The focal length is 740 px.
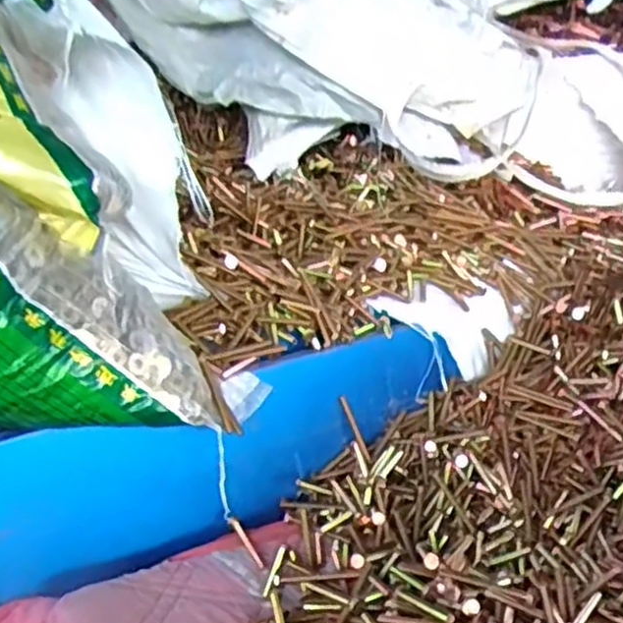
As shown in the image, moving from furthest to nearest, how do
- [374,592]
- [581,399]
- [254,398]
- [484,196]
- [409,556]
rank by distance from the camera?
[484,196]
[581,399]
[254,398]
[409,556]
[374,592]

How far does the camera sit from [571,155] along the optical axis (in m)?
1.537

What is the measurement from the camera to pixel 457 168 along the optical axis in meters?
1.450

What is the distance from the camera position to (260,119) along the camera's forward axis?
1.492 meters

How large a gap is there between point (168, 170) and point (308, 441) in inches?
15.02

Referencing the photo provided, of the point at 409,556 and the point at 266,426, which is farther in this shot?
the point at 266,426

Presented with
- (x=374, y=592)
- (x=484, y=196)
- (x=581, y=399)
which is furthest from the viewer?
(x=484, y=196)

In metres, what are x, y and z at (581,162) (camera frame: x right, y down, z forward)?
(0.550, -0.293, 1.543)

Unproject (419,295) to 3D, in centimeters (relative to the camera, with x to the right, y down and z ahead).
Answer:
(16.4, -2.0, 112.8)

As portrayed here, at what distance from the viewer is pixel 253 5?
4.618 feet

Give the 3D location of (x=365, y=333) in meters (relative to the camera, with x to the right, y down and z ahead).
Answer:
(0.078, 0.035, 1.063)

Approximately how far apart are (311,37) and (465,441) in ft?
2.547

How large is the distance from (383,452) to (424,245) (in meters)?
0.384

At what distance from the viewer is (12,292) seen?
0.752 meters

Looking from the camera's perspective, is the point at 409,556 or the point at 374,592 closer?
the point at 374,592

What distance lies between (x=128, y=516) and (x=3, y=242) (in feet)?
1.106

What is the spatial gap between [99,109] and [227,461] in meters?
0.436

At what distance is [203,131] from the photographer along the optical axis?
1.561 meters

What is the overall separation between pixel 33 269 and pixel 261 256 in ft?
1.544

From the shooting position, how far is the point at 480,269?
120.8 cm

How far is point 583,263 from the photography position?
1270 mm

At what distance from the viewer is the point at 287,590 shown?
77.6cm

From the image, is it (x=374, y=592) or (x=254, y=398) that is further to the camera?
(x=254, y=398)
